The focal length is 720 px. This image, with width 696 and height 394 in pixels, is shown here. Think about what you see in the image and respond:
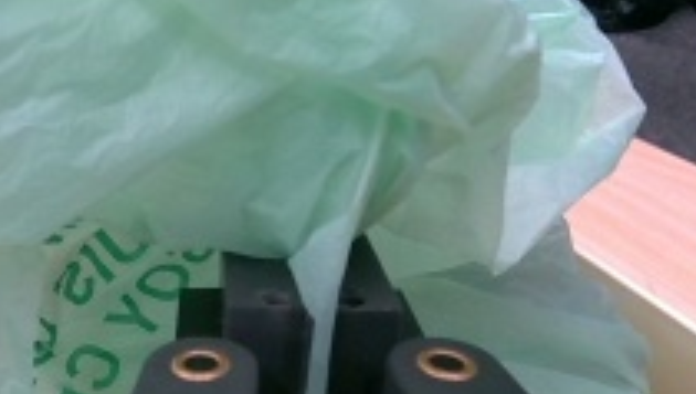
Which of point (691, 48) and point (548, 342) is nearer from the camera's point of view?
point (548, 342)

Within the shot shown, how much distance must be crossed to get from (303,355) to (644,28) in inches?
72.50

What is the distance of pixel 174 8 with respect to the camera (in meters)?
0.084

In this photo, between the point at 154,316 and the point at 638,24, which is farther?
the point at 638,24

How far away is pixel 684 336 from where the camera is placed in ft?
0.634

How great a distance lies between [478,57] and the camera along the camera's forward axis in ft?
0.294

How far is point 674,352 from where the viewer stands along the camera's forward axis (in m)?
0.198

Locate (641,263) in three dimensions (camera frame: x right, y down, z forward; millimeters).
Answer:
(148, 34, 401)

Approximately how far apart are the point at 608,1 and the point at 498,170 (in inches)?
70.47

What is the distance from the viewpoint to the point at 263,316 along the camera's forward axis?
8.0 cm

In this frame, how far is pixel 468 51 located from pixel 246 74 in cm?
2.6

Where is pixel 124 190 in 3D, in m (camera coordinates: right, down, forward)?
(-0.029, -0.001, 0.091)

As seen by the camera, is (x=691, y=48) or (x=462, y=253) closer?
(x=462, y=253)

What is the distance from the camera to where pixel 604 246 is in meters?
0.410

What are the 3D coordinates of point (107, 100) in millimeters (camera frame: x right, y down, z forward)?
(-29, -12, 84)

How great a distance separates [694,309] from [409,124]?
331mm

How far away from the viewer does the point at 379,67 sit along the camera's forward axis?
0.282ft

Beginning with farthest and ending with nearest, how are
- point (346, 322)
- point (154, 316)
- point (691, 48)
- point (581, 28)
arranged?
point (691, 48), point (581, 28), point (154, 316), point (346, 322)

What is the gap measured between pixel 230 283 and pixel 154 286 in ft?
0.077

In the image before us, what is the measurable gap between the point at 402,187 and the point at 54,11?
0.048 m

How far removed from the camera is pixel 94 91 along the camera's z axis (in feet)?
0.274

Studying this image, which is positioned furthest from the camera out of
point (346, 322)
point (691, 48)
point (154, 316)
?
point (691, 48)

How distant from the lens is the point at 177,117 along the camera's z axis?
8.5 centimetres
